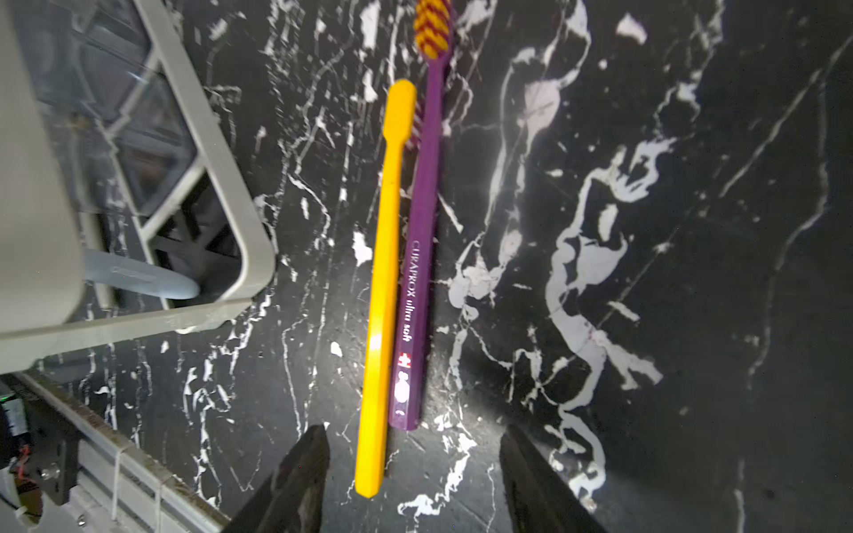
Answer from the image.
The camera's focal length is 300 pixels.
the yellow toothbrush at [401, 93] depth along approach from the jaw tips (inches): 3.2
wrist-cam TCP alignment to the yellow toothbrush (inches; positive means right and down): -0.2, -3.7
